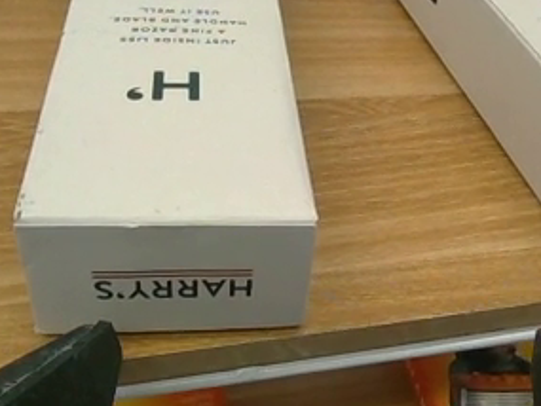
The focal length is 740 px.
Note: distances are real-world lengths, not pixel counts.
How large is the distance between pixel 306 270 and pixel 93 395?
0.153ft

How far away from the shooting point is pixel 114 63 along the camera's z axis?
179 millimetres

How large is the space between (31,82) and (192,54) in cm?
7.2

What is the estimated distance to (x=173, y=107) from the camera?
0.167 meters

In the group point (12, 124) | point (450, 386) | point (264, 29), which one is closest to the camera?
point (264, 29)

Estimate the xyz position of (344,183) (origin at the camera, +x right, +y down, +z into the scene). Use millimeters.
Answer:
(21, -6, 206)

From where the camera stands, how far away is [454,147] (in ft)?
0.732

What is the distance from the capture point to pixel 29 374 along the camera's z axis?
0.119m

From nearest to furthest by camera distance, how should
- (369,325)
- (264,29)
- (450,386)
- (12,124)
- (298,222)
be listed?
(298,222), (369,325), (264,29), (12,124), (450,386)

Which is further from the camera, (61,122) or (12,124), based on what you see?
(12,124)

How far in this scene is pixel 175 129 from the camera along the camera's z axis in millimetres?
161

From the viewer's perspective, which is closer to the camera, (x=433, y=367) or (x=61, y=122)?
(x=61, y=122)

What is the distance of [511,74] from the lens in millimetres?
214

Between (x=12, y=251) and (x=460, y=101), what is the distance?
0.478 feet

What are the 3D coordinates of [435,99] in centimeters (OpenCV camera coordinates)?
(5.5, -3.4, 24.3)

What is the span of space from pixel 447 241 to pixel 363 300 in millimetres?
33

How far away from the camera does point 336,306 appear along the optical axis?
171 millimetres

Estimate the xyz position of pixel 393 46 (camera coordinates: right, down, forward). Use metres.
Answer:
(0.045, -0.057, 0.269)

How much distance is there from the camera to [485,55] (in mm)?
229

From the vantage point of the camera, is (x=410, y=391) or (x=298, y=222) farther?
(x=410, y=391)

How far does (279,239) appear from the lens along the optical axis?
145 millimetres

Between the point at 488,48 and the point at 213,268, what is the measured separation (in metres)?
0.129

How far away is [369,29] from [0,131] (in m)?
0.135
